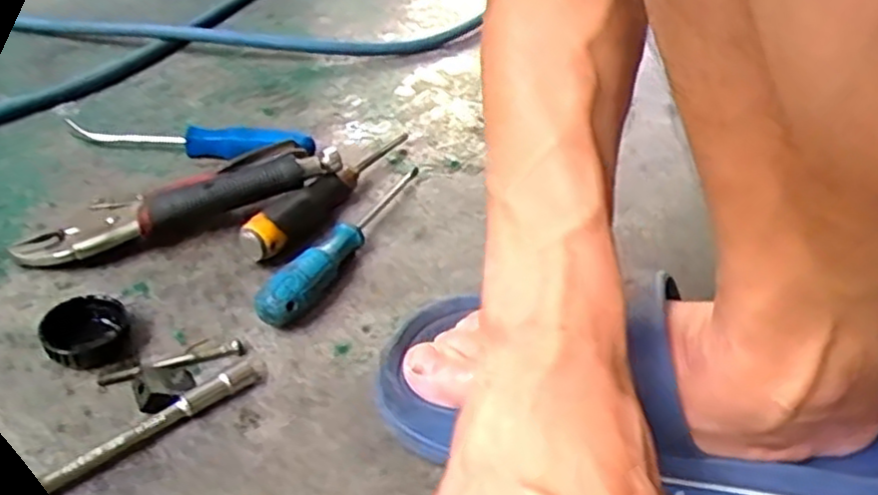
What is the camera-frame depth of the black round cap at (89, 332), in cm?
41.2
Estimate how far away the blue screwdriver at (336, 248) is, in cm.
50.1
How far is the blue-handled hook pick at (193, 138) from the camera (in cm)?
58.4
